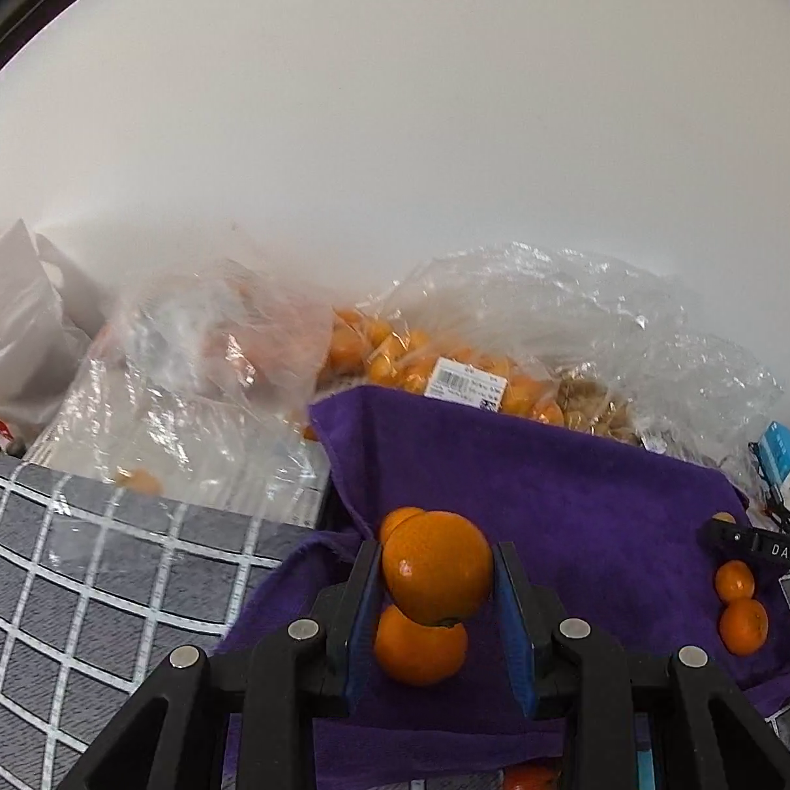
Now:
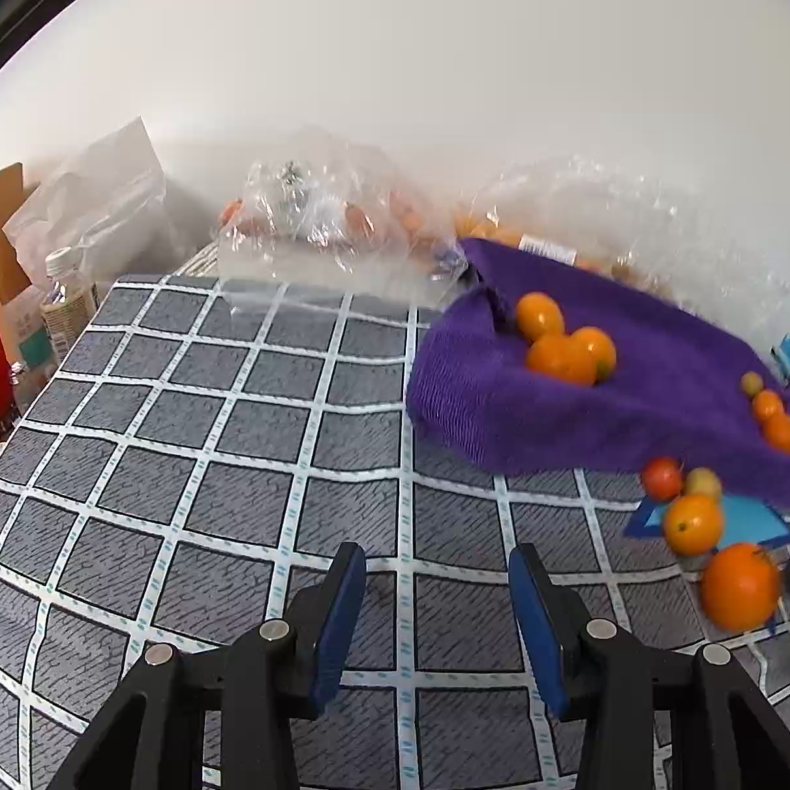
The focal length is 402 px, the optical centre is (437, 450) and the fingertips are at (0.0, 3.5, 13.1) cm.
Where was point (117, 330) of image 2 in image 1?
out of view
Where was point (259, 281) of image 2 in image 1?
[95, 484]
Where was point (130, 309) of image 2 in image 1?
out of view
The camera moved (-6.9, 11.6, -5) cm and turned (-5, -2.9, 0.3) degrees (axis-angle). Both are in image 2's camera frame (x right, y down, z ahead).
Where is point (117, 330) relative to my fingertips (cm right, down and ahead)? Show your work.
In image 1: out of view, so can't triangulate
Depth by eye ≈ 17.4 cm
Right of the camera ≈ -19.0 cm
Down from the camera ≈ -7.1 cm
Offset = (right, down, depth) - fingertips = (-19.0, -7.1, 17.4) - (0.0, 3.5, 13.1) = (-19.0, -10.6, 4.3) cm
Between the fingers? no
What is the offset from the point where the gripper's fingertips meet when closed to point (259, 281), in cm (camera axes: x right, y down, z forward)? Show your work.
In image 1: (95, 484)
Lens distortion: too large to triangulate
Depth by eye ≈ 22.4 cm
Right of the camera ≈ -11.4 cm
Down from the camera ≈ -10.9 cm
Offset = (right, down, depth) - fingertips = (-11.4, -10.9, 22.4) - (0.0, 3.5, 13.1) = (-11.4, -14.4, 9.3) cm
Between the fingers? no
